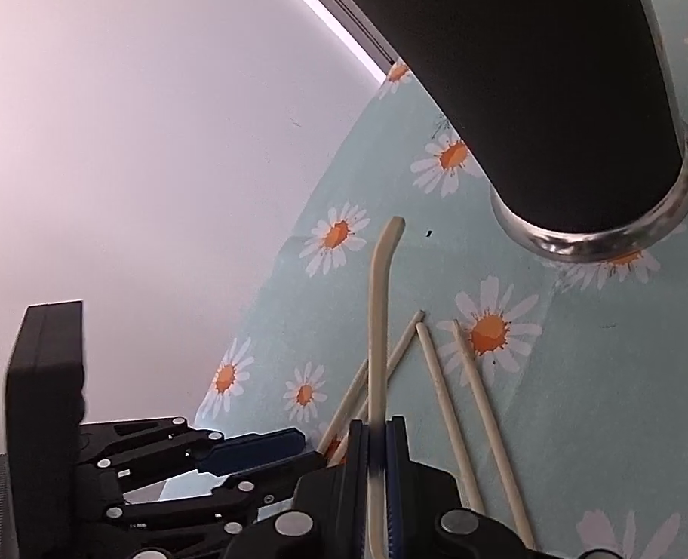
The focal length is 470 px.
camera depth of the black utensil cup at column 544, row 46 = 4.7 inches.
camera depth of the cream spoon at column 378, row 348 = 5.5 inches.
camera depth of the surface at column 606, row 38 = 4.5 inches.
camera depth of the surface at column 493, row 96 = 5.7 inches.
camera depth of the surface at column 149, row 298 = 52.7 inches.
